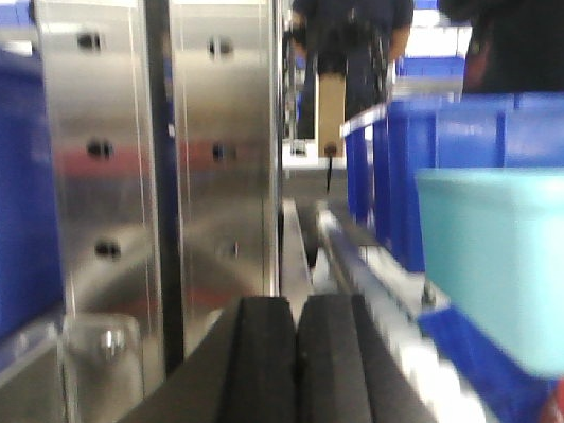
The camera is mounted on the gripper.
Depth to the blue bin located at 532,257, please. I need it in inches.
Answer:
Around 11.1 inches.
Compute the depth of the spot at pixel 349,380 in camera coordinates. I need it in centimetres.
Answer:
I'd estimate 8.4 centimetres.
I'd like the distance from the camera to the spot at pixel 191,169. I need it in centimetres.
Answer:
Roughly 25.8 centimetres from the viewpoint.
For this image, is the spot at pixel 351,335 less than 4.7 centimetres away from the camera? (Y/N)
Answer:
N.
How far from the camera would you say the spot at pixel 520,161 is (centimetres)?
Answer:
Maybe 49.2 centimetres.
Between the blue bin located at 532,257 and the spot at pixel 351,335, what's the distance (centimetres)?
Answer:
The distance is about 22.2 centimetres.
